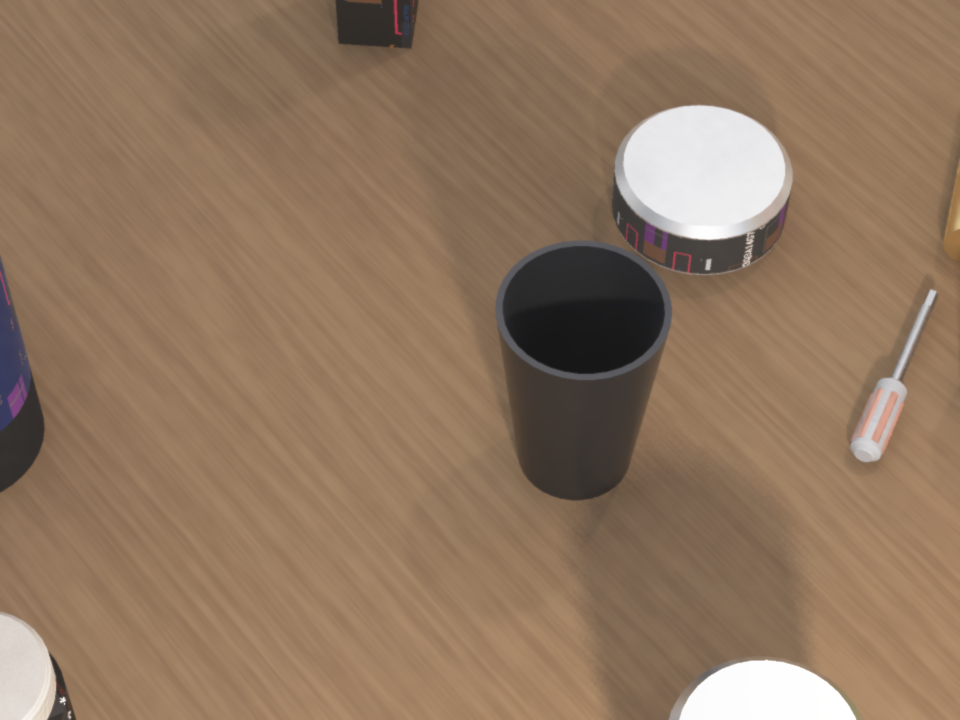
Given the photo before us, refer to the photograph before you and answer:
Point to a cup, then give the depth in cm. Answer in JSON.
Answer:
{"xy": [580, 333], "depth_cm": 97.5}

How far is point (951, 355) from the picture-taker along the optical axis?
3.390 feet

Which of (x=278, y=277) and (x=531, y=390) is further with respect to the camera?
(x=278, y=277)

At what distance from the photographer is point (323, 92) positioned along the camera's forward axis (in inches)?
44.58

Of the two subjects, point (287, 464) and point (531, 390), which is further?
point (287, 464)

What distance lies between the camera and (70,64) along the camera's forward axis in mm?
1144

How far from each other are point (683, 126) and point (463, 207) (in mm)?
114

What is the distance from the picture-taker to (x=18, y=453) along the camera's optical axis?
979mm

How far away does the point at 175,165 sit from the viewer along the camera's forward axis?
3.617 ft

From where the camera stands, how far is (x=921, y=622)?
0.948 meters

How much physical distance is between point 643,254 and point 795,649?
0.218 meters

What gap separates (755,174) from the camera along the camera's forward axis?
3.456 ft

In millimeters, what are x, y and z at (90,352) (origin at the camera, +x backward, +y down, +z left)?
(-1033, -3, 181)

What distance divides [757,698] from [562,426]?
17.1cm

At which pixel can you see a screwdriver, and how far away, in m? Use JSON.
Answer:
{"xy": [889, 394], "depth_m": 1.002}

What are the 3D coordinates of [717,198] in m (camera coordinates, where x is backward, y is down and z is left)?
(-1.044, -0.076, -0.112)

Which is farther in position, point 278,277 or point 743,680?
point 278,277

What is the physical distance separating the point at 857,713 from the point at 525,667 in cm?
17.7

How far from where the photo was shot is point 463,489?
0.988m
